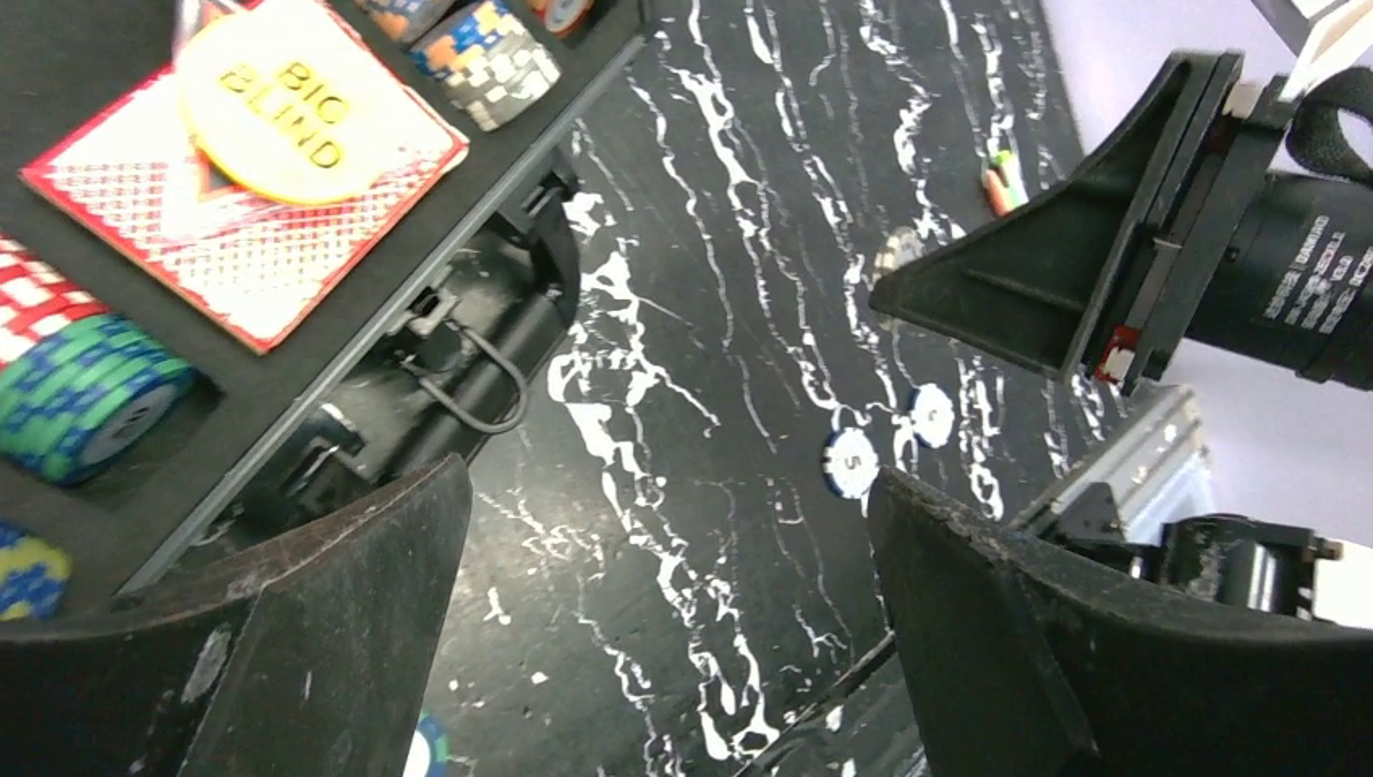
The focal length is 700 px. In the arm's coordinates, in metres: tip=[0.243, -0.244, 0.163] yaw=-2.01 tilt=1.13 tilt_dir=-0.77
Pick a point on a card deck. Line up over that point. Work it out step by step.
Card deck: pixel (195, 243)
Where the gripper would land: (448, 486)
Gap right in the image ≈ -0.088 m
Gap up in the image ≈ 0.060 m
Image right, in the arm's axes = (cos(yaw), sin(yaw)) = (cos(-2.01), sin(-2.01)) = (-0.425, -0.905)
Image up, in the arm's axes = (-sin(yaw), cos(yaw)) = (0.905, -0.425)
Move = gap right × image right + gap up × image up = -0.088 × (-0.425, -0.905) + 0.060 × (0.905, -0.425) = (0.092, 0.054) m
New position = tip + move = (0.243, -0.244) + (0.092, 0.054) = (0.335, -0.190) m
Distance to move = √(0.092² + 0.054²) = 0.107 m
Lined up to begin with (within 0.02 m)? 0.107 ≥ 0.02, so no
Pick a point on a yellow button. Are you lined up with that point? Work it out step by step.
Yellow button: pixel (284, 106)
Where the gripper would land: (448, 486)
Gap right in the image ≈ -0.071 m
Gap up in the image ≈ 0.096 m
Image right, in the arm's axes = (cos(yaw), sin(yaw)) = (cos(-2.01), sin(-2.01)) = (-0.425, -0.905)
Image up, in the arm's axes = (-sin(yaw), cos(yaw)) = (0.905, -0.425)
Move = gap right × image right + gap up × image up = -0.071 × (-0.425, -0.905) + 0.096 × (0.905, -0.425) = (0.117, 0.023) m
New position = tip + move = (0.243, -0.244) + (0.117, 0.023) = (0.360, -0.221) m
Distance to move = √(0.117² + 0.023²) = 0.119 m
Lined up (within 0.02 m)? 0.119 ≥ 0.02, so no
